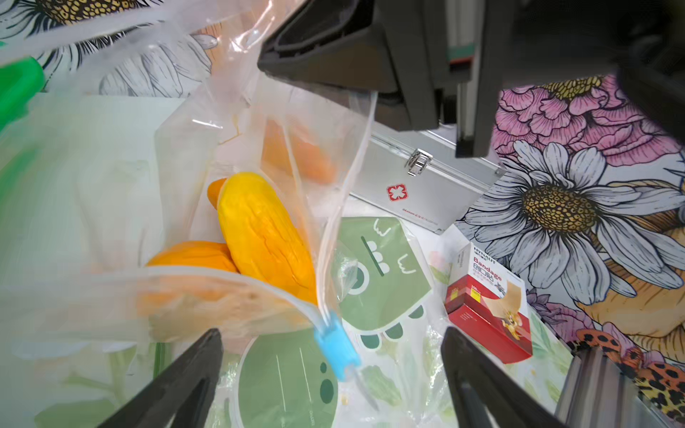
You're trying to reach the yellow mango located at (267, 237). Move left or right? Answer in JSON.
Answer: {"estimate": "left"}
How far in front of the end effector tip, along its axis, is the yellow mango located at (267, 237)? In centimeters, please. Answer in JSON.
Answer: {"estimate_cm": 9}
